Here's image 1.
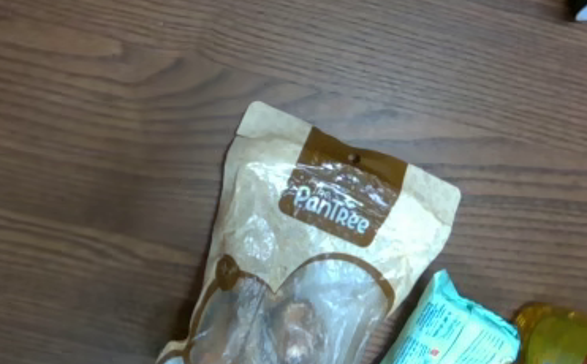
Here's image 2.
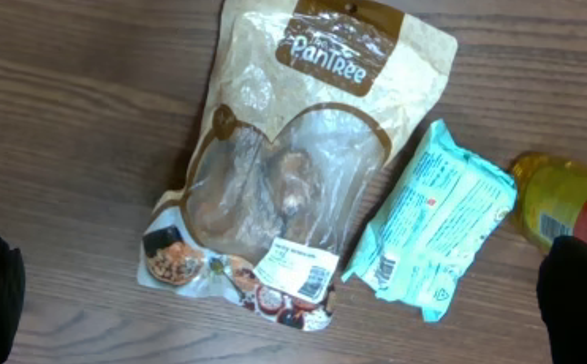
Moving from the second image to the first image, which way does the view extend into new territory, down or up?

up

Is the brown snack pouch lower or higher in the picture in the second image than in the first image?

higher

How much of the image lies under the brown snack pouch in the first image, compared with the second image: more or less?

less

